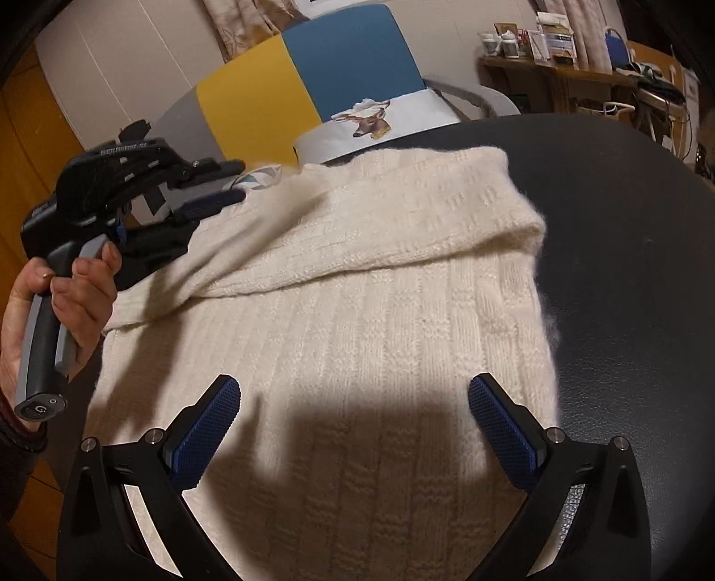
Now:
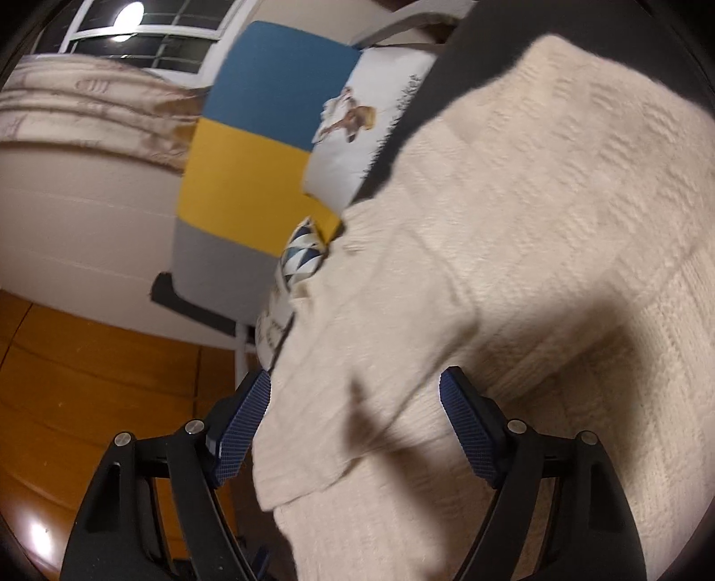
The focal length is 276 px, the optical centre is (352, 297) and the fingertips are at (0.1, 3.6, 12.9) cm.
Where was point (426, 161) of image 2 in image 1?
[371, 164]
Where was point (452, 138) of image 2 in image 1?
[395, 162]
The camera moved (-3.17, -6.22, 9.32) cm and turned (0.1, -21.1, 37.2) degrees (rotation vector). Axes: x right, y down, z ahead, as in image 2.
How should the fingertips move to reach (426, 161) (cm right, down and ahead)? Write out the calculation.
Match in image 1: (371, 164)
Lens distortion: too large to triangulate
Depth ~ 18.1 cm
Right of the camera ~ 5.5 cm
Down from the camera ~ -10.1 cm
Offset = (right, down, depth) - fingertips = (5.5, -10.1, 18.1) - (0.1, 3.6, 12.9) = (5.4, -13.7, 5.2) cm
If I closed now, would that point be between the fingertips? no
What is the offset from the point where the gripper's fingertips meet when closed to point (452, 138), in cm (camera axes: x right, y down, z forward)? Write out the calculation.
Match in image 1: (395, 162)
Lens distortion: too large to triangulate
Depth ~ 15.8 cm
Right of the camera ~ 7.0 cm
Down from the camera ~ -11.0 cm
Offset = (right, down, depth) - fingertips = (7.0, -11.0, 15.8) - (0.1, 3.6, 12.9) = (6.9, -14.6, 2.9) cm
If I closed now, would that point be between the fingertips? no
